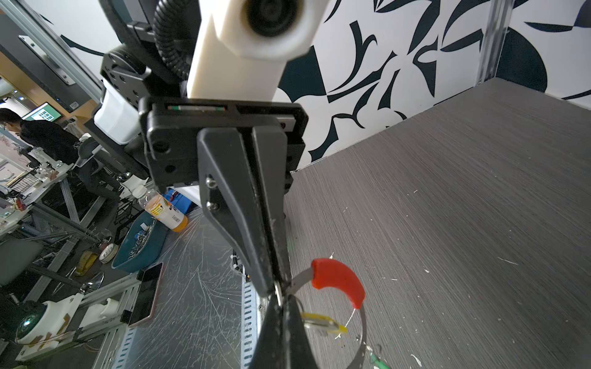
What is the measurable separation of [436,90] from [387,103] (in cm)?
15.9

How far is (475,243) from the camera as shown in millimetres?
372

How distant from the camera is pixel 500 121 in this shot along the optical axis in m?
0.505

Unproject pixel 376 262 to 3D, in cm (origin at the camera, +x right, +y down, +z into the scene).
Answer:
(19.4, 14.5, 42.1)

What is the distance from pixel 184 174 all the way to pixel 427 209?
1.615ft

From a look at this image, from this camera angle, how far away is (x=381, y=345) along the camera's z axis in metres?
0.339

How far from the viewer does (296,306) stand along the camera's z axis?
0.084 m

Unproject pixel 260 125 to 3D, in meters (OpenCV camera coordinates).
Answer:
(-0.012, -0.032, 0.117)

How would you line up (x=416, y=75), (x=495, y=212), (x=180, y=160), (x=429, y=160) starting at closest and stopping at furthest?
(x=180, y=160)
(x=495, y=212)
(x=429, y=160)
(x=416, y=75)

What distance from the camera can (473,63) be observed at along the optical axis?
2.067ft

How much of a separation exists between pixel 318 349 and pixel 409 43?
742mm

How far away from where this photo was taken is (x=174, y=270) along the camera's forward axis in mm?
646

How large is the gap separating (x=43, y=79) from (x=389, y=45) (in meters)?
0.866

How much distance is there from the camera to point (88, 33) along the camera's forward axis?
47.7 cm

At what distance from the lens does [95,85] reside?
20.95 inches

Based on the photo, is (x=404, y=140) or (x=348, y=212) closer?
(x=348, y=212)

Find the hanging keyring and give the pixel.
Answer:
(339, 280)

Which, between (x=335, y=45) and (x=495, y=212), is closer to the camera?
(x=495, y=212)
